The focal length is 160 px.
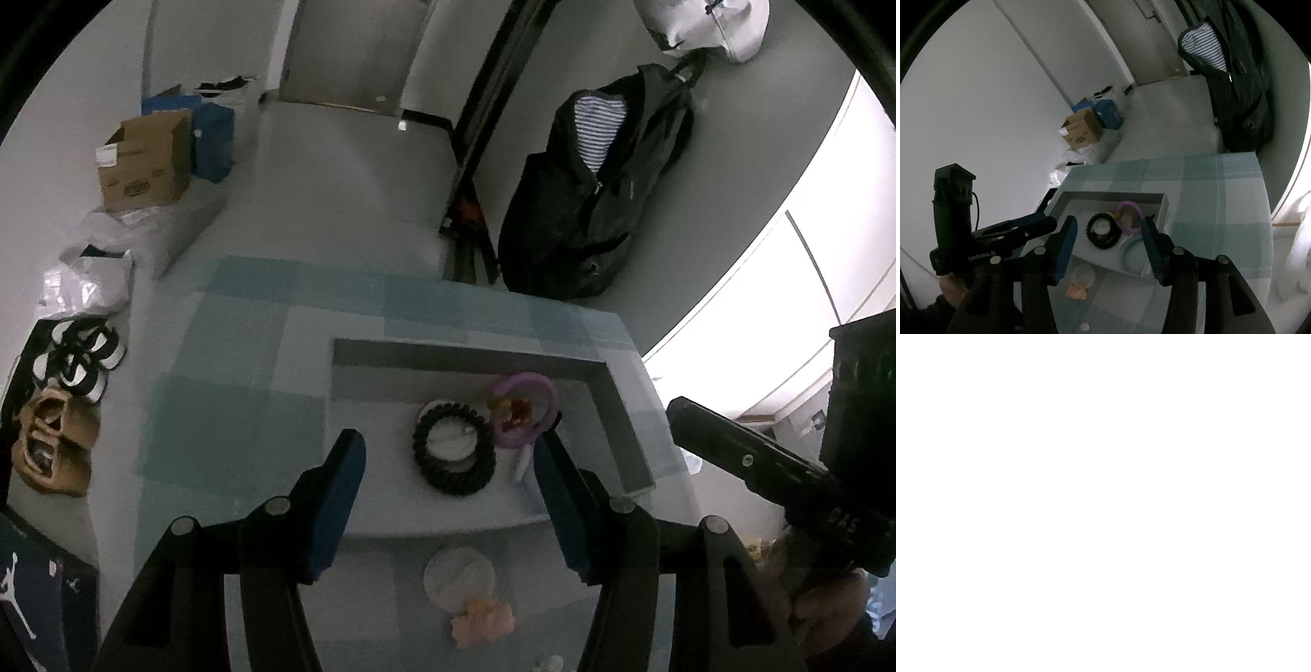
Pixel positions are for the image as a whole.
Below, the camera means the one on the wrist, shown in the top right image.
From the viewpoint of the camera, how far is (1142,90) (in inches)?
76.90

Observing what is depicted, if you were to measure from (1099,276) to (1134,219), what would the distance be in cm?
9.8

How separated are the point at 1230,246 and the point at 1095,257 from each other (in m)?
0.189

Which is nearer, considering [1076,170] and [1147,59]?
[1076,170]

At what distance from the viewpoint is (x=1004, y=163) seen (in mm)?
862

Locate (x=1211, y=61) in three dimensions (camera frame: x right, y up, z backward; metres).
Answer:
(0.229, 0.265, -0.229)

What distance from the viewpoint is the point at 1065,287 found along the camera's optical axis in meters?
0.199

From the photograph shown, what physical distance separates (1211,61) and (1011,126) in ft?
3.643

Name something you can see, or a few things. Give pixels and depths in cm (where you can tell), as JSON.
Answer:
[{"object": "pale blue ring", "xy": [1131, 250]}, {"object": "black coiled bracelet", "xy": [1103, 231]}, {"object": "pink ornament", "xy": [1081, 280], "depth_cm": 19.8}, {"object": "blue-checked cloth", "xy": [1221, 206], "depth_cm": 17.5}, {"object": "red-and-yellow charm", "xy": [1131, 216], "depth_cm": 22.3}, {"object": "shallow grey box", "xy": [1166, 206], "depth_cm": 16.7}]

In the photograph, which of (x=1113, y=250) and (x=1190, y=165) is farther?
(x=1190, y=165)

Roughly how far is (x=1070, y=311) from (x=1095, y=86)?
6.027ft

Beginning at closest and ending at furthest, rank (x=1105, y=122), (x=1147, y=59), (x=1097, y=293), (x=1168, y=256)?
(x=1168, y=256) → (x=1097, y=293) → (x=1105, y=122) → (x=1147, y=59)

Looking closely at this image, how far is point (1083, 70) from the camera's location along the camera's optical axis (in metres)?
1.389

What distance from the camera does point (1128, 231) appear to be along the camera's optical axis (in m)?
0.218

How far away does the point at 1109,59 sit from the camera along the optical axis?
1.729m

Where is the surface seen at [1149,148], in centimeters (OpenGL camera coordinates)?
(26.1, 20.3, -102.5)

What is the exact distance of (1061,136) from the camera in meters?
1.144

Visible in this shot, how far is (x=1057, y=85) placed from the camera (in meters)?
1.162
